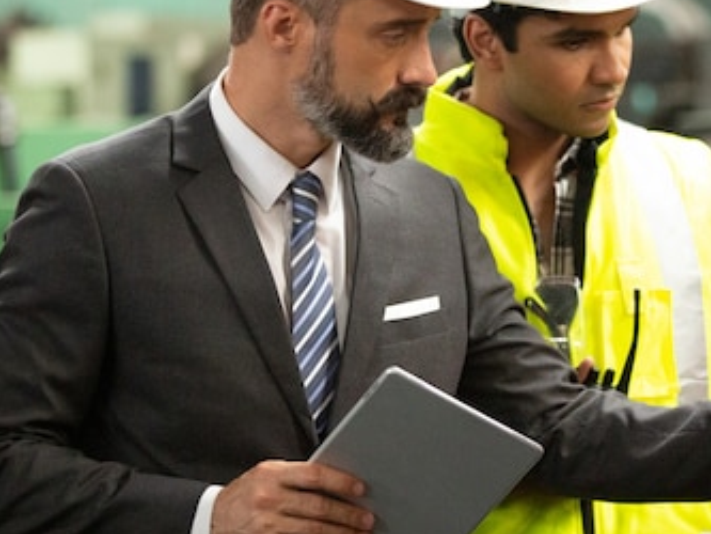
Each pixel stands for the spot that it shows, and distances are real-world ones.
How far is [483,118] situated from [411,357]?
0.43m

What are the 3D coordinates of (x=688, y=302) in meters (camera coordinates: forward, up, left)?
(2.38, -0.04, -0.42)

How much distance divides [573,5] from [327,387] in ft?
2.08

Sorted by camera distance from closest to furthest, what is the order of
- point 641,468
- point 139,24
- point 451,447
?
point 451,447 → point 641,468 → point 139,24

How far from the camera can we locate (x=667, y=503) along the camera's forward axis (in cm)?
231

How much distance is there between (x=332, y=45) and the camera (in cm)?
214

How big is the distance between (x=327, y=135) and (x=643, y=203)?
0.50 meters

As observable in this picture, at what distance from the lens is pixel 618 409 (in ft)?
7.42

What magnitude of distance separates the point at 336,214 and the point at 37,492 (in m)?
0.47

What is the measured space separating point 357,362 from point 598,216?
0.47 m

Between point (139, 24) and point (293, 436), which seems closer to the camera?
point (293, 436)

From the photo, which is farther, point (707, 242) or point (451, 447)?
point (707, 242)

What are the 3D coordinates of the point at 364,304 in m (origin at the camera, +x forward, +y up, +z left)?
(2.12, -0.04, -0.01)

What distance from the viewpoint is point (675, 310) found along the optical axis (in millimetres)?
2374

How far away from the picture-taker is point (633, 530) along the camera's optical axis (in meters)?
2.32

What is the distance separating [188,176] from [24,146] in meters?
3.21

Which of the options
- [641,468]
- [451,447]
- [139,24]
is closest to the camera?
[451,447]

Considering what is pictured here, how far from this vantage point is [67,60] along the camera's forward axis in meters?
9.75

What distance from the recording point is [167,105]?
32.4 feet

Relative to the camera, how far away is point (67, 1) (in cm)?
1285

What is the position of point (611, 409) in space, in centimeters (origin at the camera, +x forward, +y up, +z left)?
(226, -17, -31)

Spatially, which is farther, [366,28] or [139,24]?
[139,24]

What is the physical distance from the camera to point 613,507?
7.67ft
